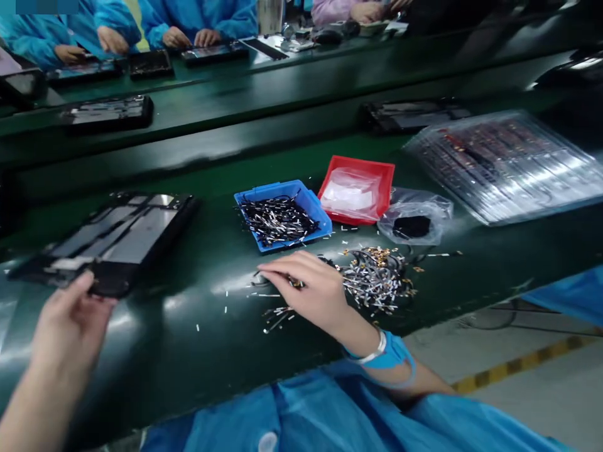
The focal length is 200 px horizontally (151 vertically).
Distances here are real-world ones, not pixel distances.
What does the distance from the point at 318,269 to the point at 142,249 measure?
22.4 centimetres

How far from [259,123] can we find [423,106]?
0.415 m

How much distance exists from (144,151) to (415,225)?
0.648 m

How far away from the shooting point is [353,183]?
0.414 metres

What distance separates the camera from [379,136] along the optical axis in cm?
52.0

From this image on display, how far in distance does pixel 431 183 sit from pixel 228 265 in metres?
0.462

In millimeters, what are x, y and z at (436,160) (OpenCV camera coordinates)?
(254, -171, 462)

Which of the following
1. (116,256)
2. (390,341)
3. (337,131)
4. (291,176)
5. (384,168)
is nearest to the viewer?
(116,256)

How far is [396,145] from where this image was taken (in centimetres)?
51.5

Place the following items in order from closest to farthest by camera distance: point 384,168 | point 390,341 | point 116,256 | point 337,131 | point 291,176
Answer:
point 116,256 < point 390,341 < point 384,168 < point 291,176 < point 337,131

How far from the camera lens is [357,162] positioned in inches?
14.94

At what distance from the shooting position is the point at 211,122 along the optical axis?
0.500 metres

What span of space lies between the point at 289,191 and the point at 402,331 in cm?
32.7

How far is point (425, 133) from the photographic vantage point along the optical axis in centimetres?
45.4

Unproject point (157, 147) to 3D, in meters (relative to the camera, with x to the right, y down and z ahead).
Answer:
(-0.375, -0.277, 0.438)

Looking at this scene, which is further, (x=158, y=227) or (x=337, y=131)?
(x=337, y=131)

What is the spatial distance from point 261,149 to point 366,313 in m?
0.487

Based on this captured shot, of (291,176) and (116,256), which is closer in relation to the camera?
(116,256)

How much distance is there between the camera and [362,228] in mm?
402

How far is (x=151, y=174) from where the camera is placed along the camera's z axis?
0.379 meters

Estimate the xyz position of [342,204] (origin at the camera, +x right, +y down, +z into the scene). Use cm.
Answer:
(7.1, -5.5, 39.7)

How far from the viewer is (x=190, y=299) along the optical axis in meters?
0.272

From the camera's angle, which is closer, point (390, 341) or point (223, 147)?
point (390, 341)
